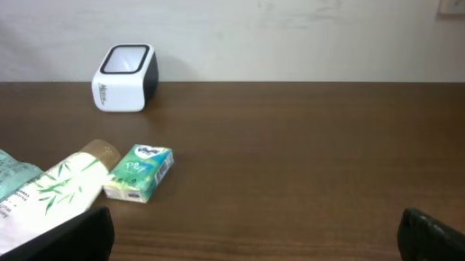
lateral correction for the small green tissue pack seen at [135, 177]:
Left.
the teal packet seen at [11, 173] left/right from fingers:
Left 0.250 m.
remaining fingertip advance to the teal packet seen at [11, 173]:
0.171 m.
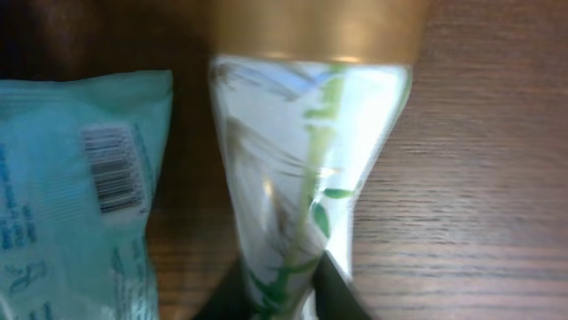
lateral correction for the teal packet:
Left.
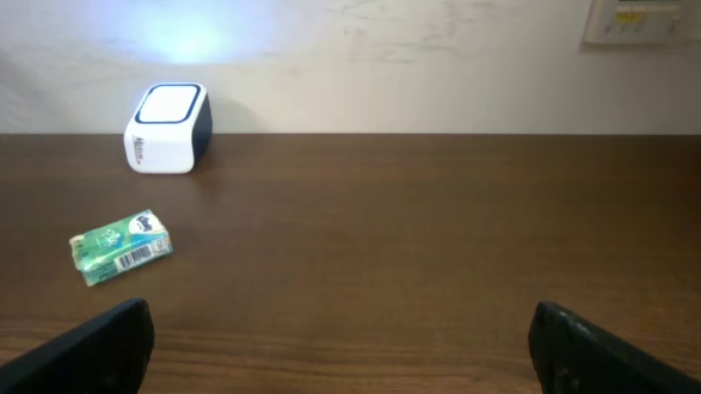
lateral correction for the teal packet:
Left.
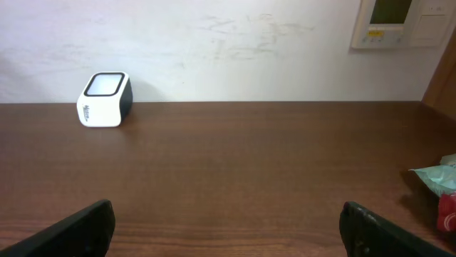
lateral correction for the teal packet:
Right.
